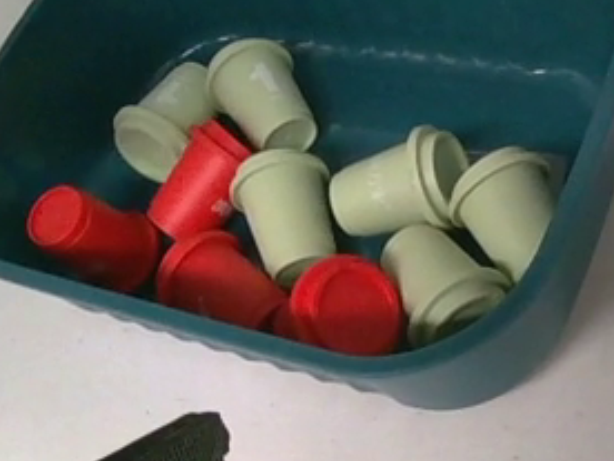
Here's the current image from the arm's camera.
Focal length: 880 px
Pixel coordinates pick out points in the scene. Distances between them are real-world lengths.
What distance is there between the spot at column 426, row 72 and the spot at column 279, row 103?
That's roughly 6.0 cm.
From where this photo was taken, how far away is the spot at column 426, row 72?
Around 35.6 cm.
Depth estimate for the spot at column 279, row 72, please.
Around 35.7 cm.
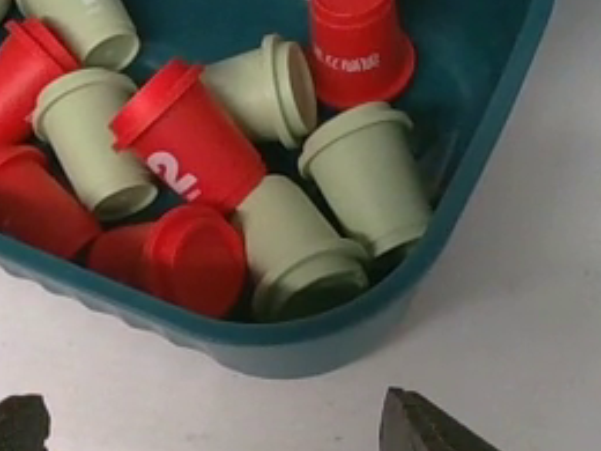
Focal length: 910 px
What distance is there between the spot at column 371, row 250 and the spot at column 223, row 70?
That's roughly 7.8 cm.
From where this photo was taken, how far away is the spot at column 375, row 422?
Around 26.8 cm.
Depth estimate for the spot at column 371, row 250, please.
Around 26.7 cm.
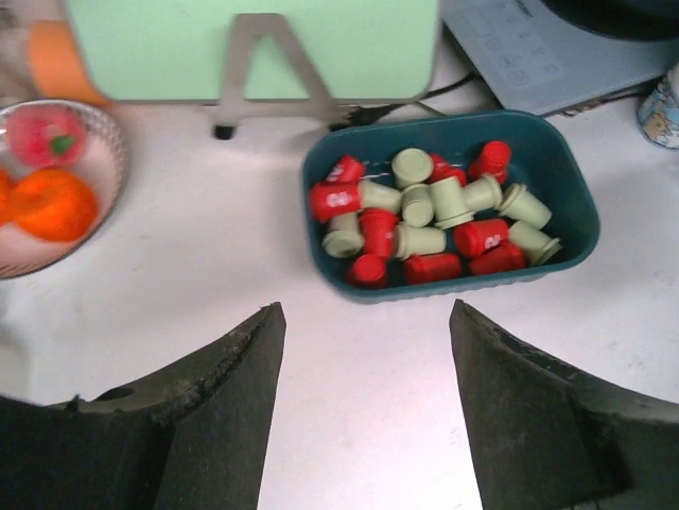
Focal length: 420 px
What distance is there between the spot at column 463, row 221 and the spot at column 51, row 196?
That's roughly 37.1 cm.
From where this photo was taken, how far away is the spot at column 463, row 221?
Around 37.1 cm.
Depth estimate for the spot at column 335, row 114, please.
Around 43.4 cm.
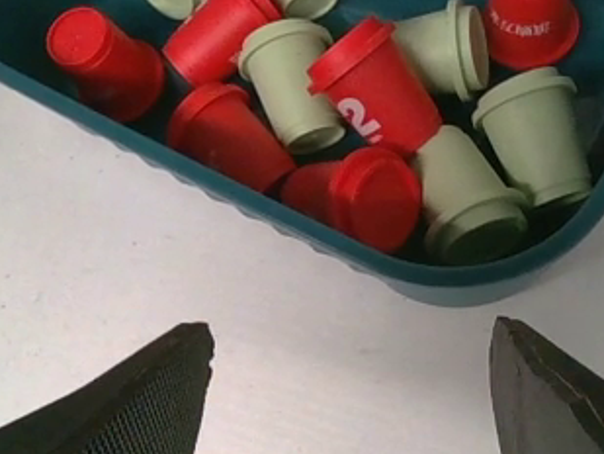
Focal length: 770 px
What distance is there between the spot at column 85, row 155 and the spot at column 61, row 317?
That's roughly 6.9 cm.
From where this photo was taken, how far away is the spot at column 266, row 417?
Around 26.6 cm.
Depth estimate for the spot at column 303, row 226, please.
Around 21.8 cm.
